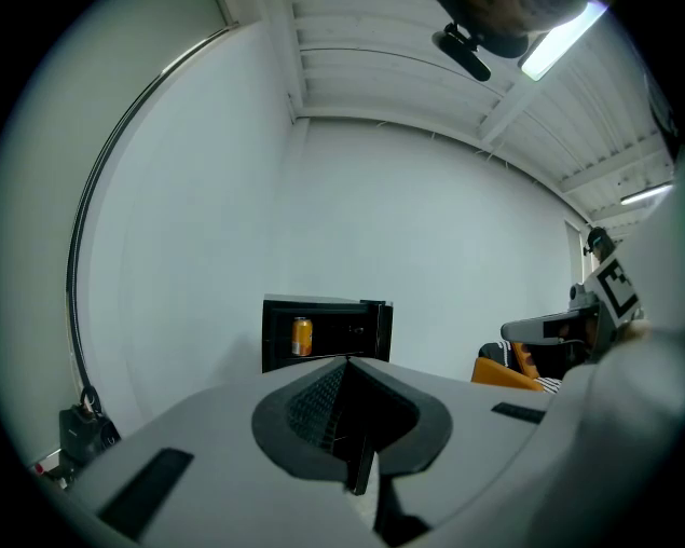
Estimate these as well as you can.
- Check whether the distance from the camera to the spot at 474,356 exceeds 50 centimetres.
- yes
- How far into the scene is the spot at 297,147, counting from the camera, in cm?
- about 120.7 centimetres
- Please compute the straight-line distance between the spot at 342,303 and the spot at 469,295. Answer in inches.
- about 50.8 inches
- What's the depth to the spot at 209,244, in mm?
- about 583 millimetres
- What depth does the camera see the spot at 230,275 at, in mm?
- about 734 millimetres
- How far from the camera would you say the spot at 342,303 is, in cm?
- about 51.8 centimetres
